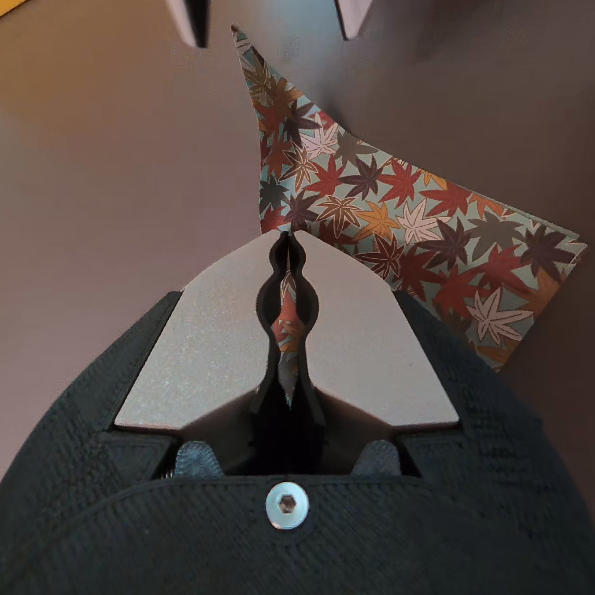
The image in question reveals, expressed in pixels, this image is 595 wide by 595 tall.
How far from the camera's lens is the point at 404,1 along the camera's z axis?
0.481 ft

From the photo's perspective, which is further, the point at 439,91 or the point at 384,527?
the point at 439,91

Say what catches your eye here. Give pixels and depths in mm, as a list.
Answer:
- brown table (51, 205): 196 mm
- paper (394, 205): 135 mm

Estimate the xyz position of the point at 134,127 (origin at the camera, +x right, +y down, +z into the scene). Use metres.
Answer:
(-0.091, -0.096, 0.186)

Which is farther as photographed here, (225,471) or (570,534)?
(225,471)

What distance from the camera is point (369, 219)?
13.8cm

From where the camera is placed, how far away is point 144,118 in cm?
18.5

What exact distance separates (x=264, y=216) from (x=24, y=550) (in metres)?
0.124

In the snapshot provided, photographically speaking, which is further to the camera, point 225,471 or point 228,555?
point 225,471

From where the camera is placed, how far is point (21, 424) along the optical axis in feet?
0.575

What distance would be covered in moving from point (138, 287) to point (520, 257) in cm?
15.8

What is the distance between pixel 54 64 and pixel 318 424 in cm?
28.6

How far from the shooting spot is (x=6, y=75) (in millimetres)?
233

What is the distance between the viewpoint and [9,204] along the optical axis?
0.680ft

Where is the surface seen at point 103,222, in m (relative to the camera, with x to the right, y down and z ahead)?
(-0.102, -0.041, 0.181)

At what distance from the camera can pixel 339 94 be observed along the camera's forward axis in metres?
0.150

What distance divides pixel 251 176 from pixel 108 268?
0.086m

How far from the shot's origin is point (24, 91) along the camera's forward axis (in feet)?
0.732
